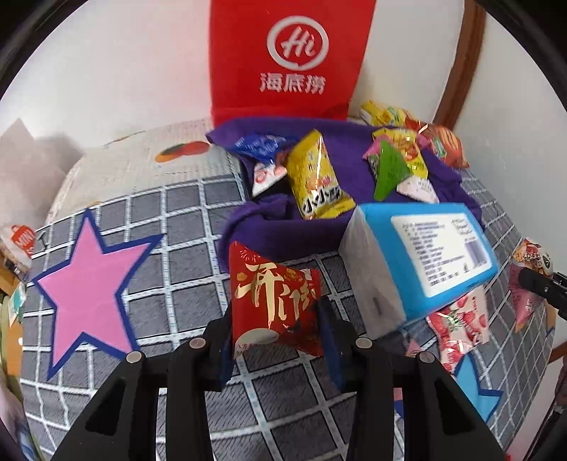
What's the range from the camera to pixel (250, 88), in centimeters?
It's about 23.7 centimeters away.
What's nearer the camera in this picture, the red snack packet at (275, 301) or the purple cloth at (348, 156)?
The red snack packet sits closer.
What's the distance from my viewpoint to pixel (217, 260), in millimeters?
The depth is 173 millimeters.
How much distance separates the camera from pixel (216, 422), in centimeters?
Somewhere near 10.3 centimeters.
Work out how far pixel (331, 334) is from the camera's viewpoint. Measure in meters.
The depth is 0.084 meters.
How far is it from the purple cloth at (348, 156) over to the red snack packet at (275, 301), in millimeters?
Approximately 262 millimeters.
